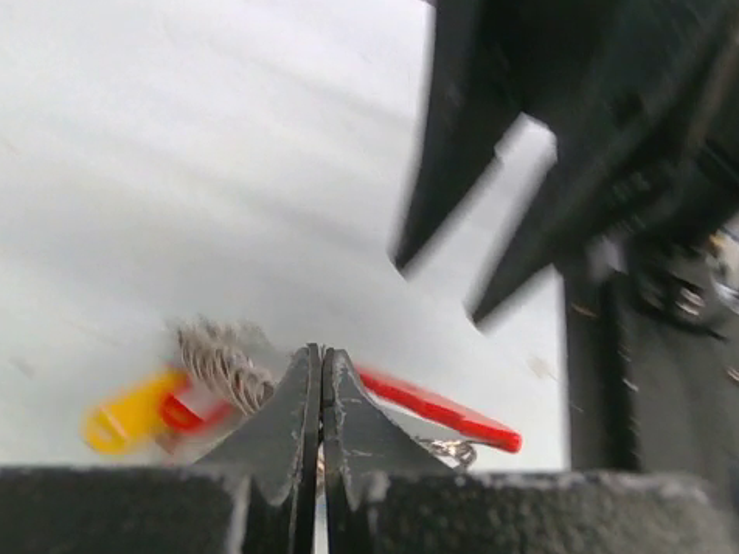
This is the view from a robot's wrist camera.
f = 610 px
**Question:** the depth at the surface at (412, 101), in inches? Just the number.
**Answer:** 19.1

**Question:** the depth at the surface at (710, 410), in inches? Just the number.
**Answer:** 14.5

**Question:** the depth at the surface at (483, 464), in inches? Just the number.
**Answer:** 11.4

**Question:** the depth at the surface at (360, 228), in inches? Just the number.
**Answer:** 14.3

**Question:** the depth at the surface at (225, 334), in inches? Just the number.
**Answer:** 11.0

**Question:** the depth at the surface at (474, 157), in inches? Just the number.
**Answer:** 8.5

